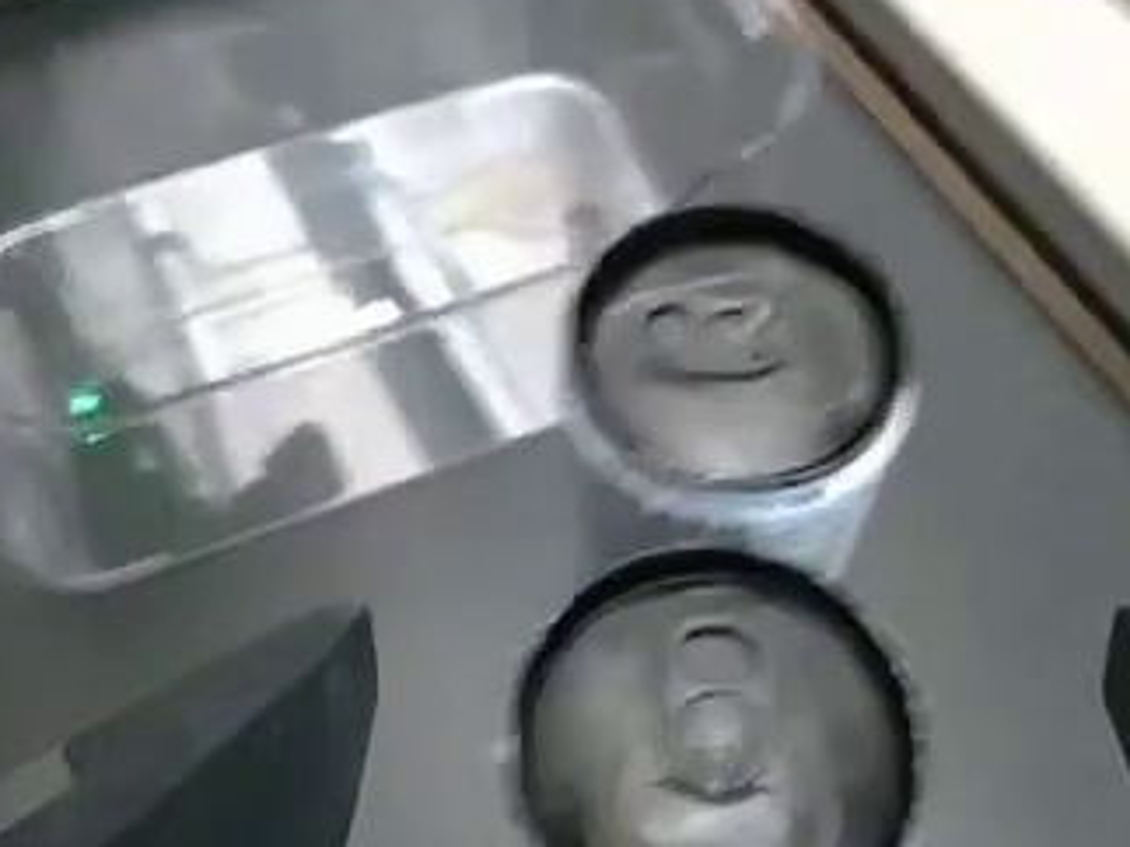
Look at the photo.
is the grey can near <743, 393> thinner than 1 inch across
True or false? False
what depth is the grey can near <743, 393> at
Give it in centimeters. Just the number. 18.1
